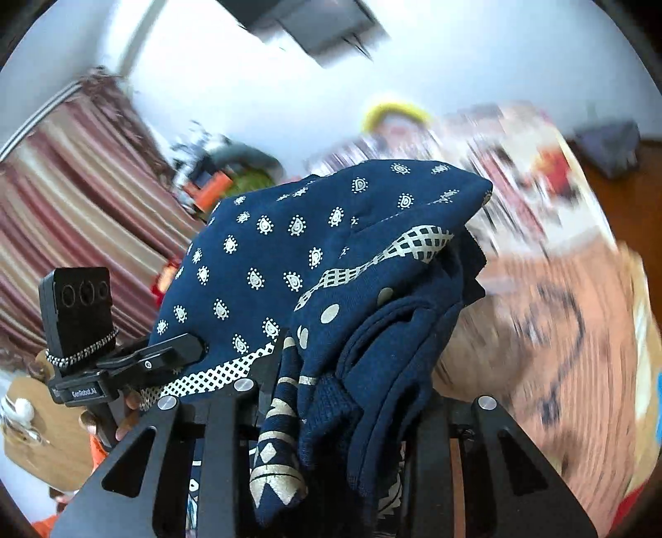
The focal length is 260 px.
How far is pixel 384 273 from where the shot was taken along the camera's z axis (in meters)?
0.087

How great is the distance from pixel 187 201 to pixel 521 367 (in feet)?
6.695

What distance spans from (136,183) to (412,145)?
1.884 meters

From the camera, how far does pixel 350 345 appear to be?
7.9 centimetres

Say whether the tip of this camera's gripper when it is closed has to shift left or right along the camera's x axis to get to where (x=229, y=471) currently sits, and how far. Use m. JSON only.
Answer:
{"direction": "left", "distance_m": 0.023}

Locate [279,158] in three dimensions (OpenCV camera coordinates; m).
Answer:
(-0.306, -0.836, 1.673)

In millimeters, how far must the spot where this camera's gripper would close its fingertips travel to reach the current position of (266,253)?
67

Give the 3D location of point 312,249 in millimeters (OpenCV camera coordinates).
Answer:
(-6, -15, 153)

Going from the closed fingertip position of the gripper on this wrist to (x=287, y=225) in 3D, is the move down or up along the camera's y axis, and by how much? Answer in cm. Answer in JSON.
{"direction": "up", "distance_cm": 6.7}

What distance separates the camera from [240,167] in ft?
5.085

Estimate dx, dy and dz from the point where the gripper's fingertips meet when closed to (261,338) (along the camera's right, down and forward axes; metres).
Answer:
(-0.040, 0.003, 0.025)

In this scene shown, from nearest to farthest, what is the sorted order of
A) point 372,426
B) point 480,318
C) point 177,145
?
point 372,426 → point 480,318 → point 177,145

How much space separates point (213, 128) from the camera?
155.5cm

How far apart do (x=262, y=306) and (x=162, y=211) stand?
1.902 meters

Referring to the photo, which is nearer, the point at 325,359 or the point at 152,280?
the point at 325,359

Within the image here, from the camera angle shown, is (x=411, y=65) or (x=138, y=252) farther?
(x=138, y=252)

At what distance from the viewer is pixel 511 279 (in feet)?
0.969

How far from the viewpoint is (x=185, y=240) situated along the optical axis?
1.691 m

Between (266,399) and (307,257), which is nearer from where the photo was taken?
(266,399)

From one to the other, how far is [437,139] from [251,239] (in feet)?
1.895

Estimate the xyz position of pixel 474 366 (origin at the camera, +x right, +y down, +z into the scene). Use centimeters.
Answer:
(18.5, 11.2, 25.6)

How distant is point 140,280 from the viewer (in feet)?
4.723

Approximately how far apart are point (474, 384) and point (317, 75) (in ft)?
4.947

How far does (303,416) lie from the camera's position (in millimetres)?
68

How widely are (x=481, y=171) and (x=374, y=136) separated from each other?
353 mm

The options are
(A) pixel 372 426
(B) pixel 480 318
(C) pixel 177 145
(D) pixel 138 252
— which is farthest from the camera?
(C) pixel 177 145

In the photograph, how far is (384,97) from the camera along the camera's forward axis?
110.6cm
